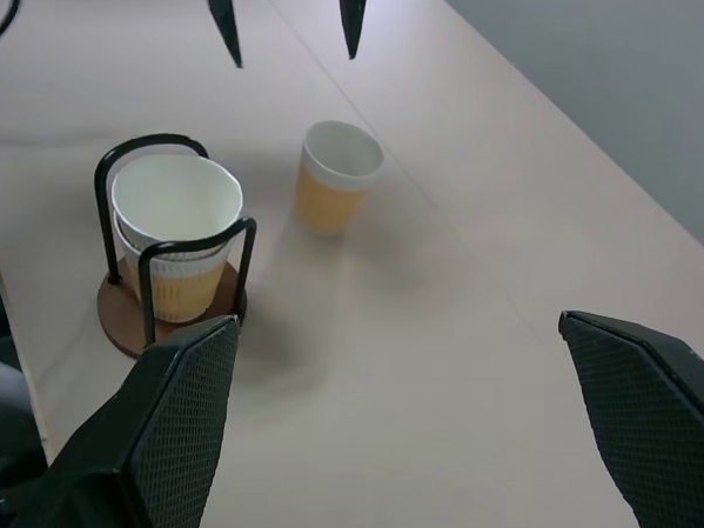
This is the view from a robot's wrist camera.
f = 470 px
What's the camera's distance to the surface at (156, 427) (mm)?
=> approx. 63mm
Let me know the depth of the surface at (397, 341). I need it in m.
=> approx. 0.396m
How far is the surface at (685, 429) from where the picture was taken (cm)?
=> approx. 6.5cm
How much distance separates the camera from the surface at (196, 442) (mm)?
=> approx. 76mm
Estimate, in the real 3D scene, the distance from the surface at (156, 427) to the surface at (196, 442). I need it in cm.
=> approx. 1.5cm
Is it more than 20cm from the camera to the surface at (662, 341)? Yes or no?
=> no
